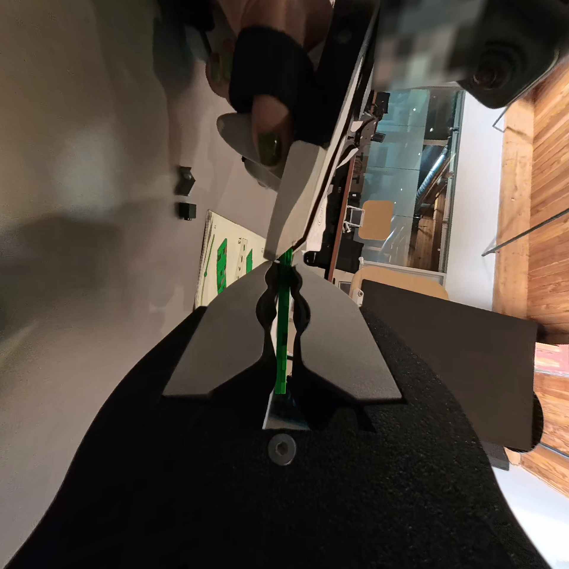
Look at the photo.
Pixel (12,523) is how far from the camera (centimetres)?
About 10.0 cm.
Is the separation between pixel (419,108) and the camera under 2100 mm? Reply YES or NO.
NO.
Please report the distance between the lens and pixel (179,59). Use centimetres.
About 14.0 cm.
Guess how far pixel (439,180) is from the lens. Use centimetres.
About 424.3 cm.
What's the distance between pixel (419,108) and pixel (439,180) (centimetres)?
About 156.7 cm.
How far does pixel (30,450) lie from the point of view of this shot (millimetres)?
About 102 mm.
